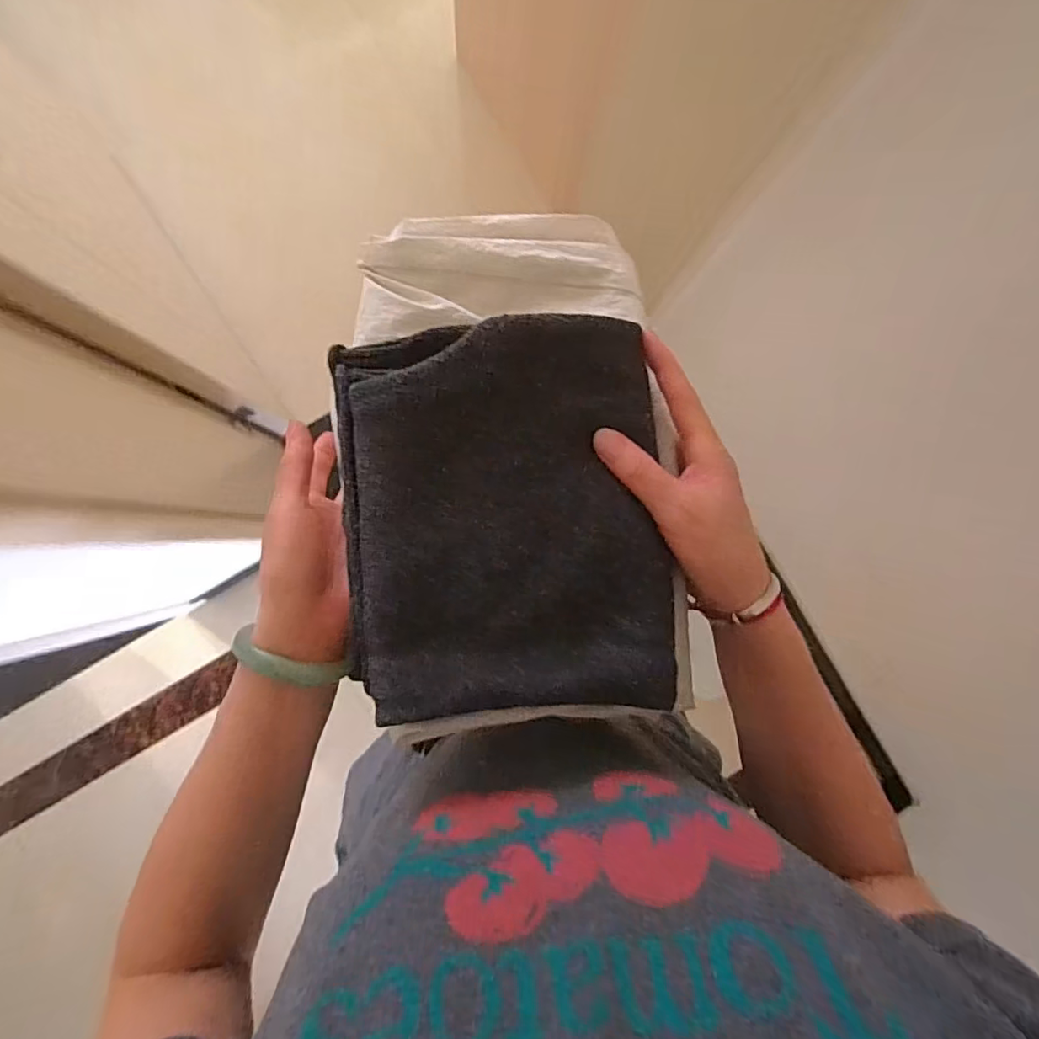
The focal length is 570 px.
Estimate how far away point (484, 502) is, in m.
0.298
